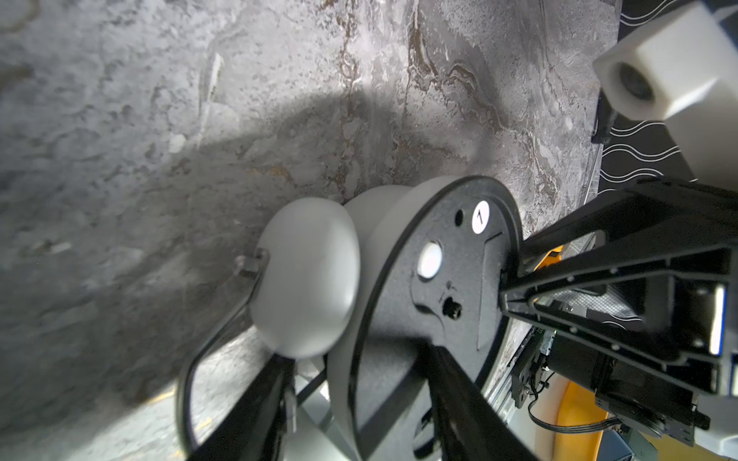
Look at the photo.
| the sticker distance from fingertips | 3 inches |
